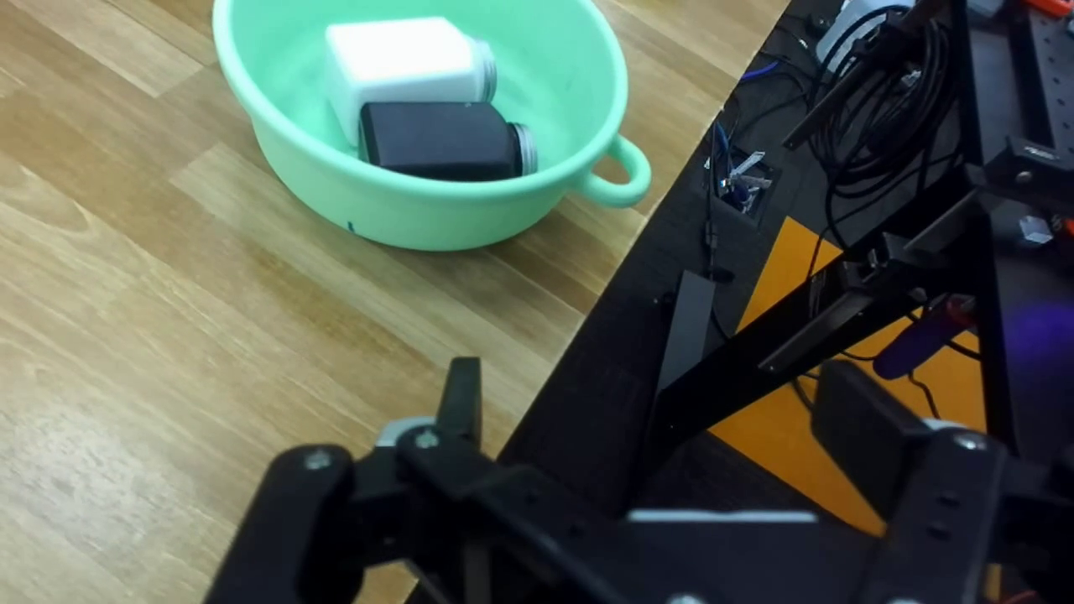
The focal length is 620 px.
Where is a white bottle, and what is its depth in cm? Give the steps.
Location: (404, 61)
Edge pixels: (327, 91), (477, 40)
Size in pixels = √((477 - 327)² + (91 - 40)²) = 158 px
Actual size ≈ 6.6 cm
Distance = focal length · actual size / size in pixels = 620 · 6.6 / 158 = 25.9 cm
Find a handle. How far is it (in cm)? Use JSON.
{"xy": [617, 195], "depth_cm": 23.4}
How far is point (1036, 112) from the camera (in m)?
0.43
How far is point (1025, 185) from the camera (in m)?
0.35
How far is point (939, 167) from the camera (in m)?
0.57
